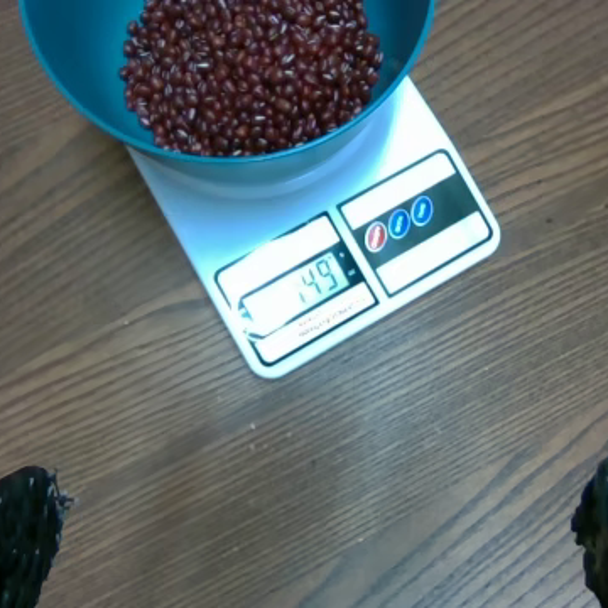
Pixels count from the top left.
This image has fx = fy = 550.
### I'm aiming for the blue bowl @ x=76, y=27: left or right from here?
left

### Looking down the gripper's axis, how far ahead of the tips is the white scale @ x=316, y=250? Round it. Write numbers in words.
twenty centimetres

### Teleop check — nudging the hand 40 centimetres forward, would it still be short of the blue bowl?
no

